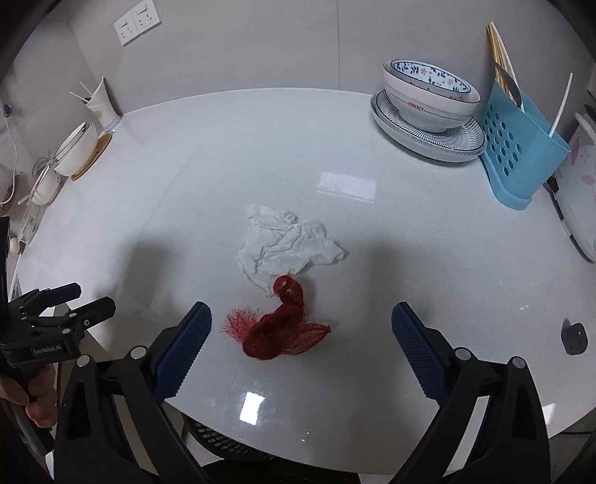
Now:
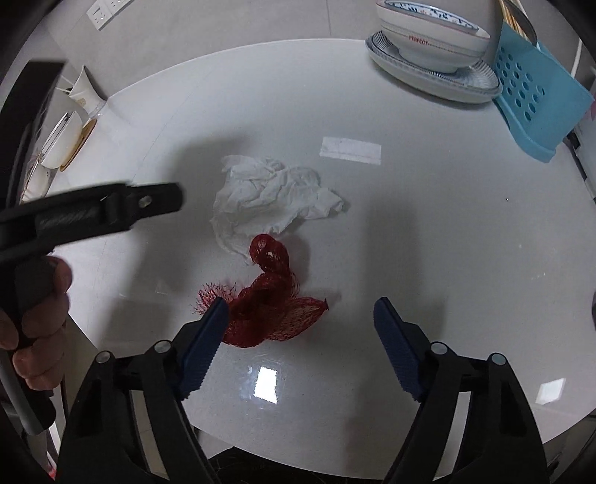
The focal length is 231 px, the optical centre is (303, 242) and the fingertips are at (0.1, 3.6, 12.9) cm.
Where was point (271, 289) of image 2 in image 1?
[288, 316]
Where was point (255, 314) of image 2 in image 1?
[273, 335]
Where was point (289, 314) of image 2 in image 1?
[300, 335]
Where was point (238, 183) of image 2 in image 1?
[261, 230]
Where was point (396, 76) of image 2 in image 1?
[394, 138]
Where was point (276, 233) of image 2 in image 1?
[292, 274]
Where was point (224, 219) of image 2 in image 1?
[249, 259]
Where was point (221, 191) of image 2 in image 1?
[246, 234]
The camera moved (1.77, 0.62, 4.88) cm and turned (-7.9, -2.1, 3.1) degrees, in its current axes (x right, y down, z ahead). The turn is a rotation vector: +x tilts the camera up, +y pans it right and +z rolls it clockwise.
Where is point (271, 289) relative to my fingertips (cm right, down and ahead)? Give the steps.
Same point in image 1: (288, 316)
Lens distortion: small
Without the rotation = (288, 316) rotated by (7.9, 2.1, -3.1) degrees = (300, 283)
Shift in x = 300 − 271 = 29 px
Pixels from centre = 300 − 303 = -3 px
Depth = (focal length × move right − pixels from centre × move ahead) ÷ shift = (231 × 1.77 − (-3) × 4.88) ÷ 29 = (408.87 − (-14.64)) ÷ 29 = 423.51 ÷ 29 = 14.6 cm
Right of the camera ≈ -2.1 cm
Down from the camera ≈ 3.1 cm
From the fingertips = (right, down, depth) − fingertips = (-2.1, 3.1, 14.6) − (0.1, 3.6, 12.9) = (-2.2, -0.5, 1.7) cm
Is that point where the fingertips would close? no
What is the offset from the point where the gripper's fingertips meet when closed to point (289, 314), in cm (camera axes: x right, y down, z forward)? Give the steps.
Same point in image 1: (300, 335)
Lens distortion: too large to triangulate
Estimated depth ≈ 13.8 cm
Right of the camera = (x − centre x) × depth ÷ focal length = (289 − 303) × 13.8 ÷ 231 = -0.8 cm
Down from the camera = (y − centre y) × depth ÷ focal length = (314 − 242) × 13.8 ÷ 231 = 4.3 cm
From the fingertips = (right, down, depth) − fingertips = (-0.8, 4.3, 13.8) − (0.1, 3.6, 12.9) = (-0.9, 0.7, 0.9) cm
Is that point where the fingertips would close? maybe
